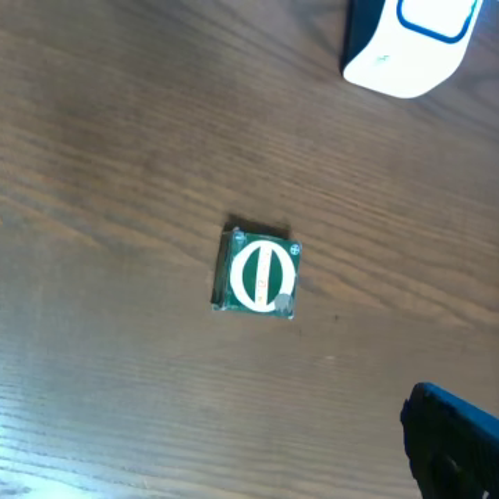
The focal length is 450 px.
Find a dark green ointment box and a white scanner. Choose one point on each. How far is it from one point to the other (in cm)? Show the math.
Dark green ointment box: pixel (258, 261), depth ≈ 35.9 cm
White scanner: pixel (406, 33), depth ≈ 36.1 cm
Gap in the image plane ≈ 22.0 cm
Depth gap = 36.1 − 35.9 = 0.2 cm
Straight-line distance = √(gap in the image plane² + depth gap²) = √(22.0² + 0.2²) = 22.0 cm
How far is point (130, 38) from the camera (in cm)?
36.4
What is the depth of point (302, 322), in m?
0.394
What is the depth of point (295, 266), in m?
0.368
